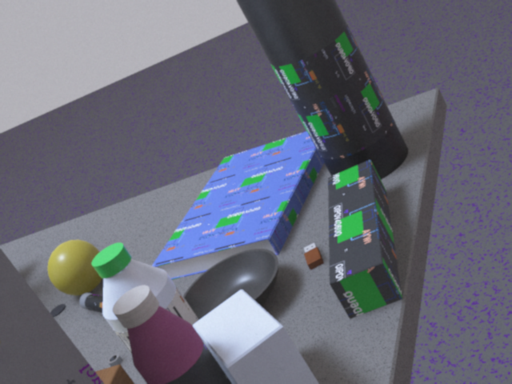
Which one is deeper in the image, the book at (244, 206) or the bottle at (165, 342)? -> book
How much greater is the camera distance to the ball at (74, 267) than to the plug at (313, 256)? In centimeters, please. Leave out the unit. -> 16.9
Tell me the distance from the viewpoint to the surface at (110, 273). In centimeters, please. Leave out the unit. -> 66.1
